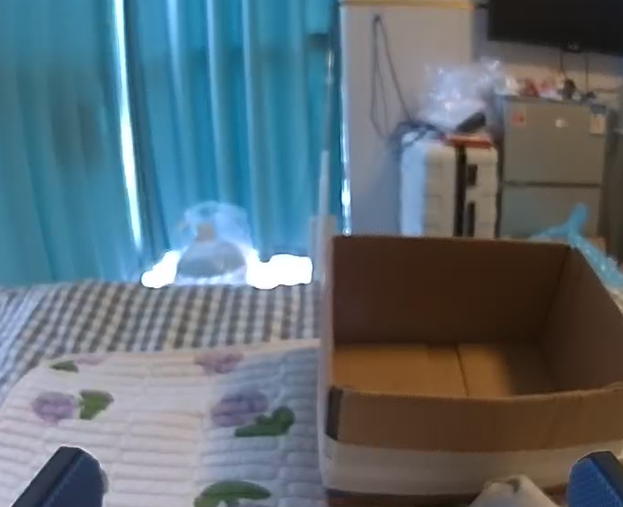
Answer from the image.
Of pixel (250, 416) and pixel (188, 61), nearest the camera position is pixel (250, 416).
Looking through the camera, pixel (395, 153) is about 2.14 m away.
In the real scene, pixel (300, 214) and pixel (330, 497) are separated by 2.02 m, point to point.
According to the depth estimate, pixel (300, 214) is 2.33 m from the camera.
